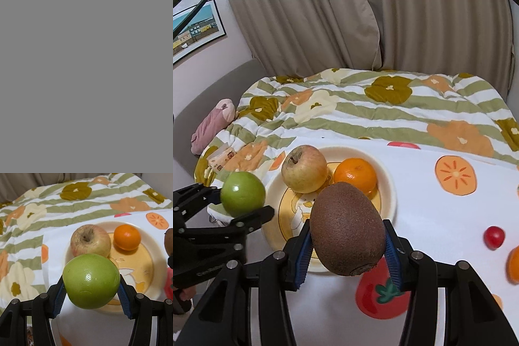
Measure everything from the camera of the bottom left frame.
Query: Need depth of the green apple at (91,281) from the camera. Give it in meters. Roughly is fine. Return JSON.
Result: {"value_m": 0.08}
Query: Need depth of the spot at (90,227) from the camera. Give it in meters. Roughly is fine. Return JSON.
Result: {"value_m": 0.17}
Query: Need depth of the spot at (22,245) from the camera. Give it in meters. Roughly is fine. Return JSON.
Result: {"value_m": 0.52}
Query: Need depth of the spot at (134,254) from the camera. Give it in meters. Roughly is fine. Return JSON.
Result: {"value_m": 0.21}
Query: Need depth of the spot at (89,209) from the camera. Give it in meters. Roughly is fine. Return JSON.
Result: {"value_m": 0.59}
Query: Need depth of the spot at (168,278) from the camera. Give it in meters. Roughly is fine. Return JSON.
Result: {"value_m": 0.17}
